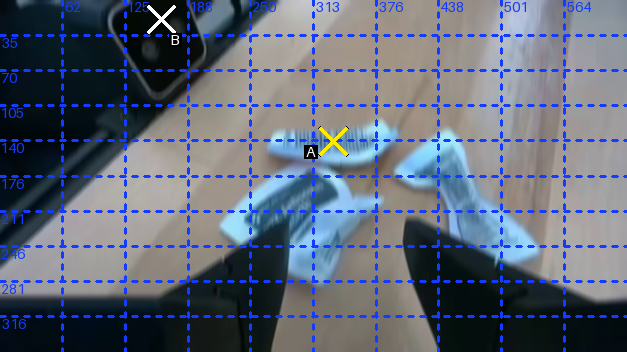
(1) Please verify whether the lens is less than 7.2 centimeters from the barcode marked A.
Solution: No
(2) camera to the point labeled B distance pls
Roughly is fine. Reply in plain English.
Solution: It's roughly 14 centimeters from the lens.
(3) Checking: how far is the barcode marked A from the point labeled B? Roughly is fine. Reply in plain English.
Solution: 9 centimeters
